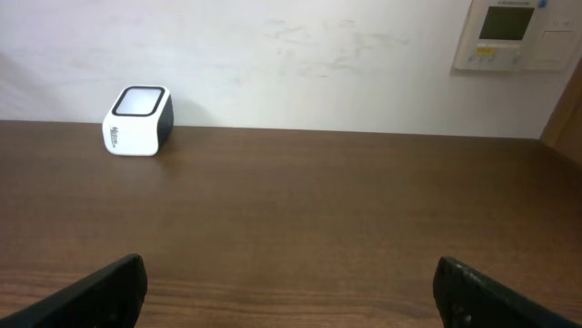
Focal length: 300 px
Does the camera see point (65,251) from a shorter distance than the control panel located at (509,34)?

yes

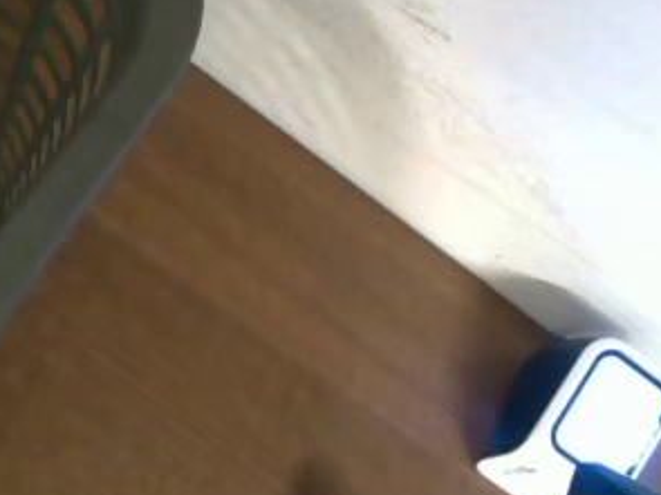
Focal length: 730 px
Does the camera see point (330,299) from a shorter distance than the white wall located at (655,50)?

no

